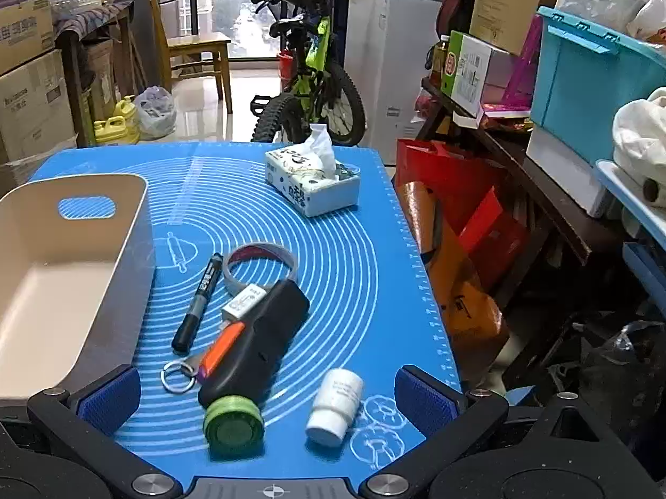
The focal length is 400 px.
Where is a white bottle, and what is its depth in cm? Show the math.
Location: (335, 407)
Endpoints: (313, 401), (356, 416)
Apparent span = √((356 − 313)² + (416 − 401)²) = 46 px
Actual span ≈ 3.9 cm
Depth = focal length × actual span / apparent span = 400 × 3.9 / 46 = 33.9 cm
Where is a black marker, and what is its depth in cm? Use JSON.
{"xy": [199, 301], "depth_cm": 43.1}
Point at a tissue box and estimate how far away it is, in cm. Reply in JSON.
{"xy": [311, 181], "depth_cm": 54.9}
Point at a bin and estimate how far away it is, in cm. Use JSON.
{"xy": [25, 287], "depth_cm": 45.0}
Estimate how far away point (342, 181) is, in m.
0.555
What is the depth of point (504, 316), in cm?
81.1
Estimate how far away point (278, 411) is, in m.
0.350
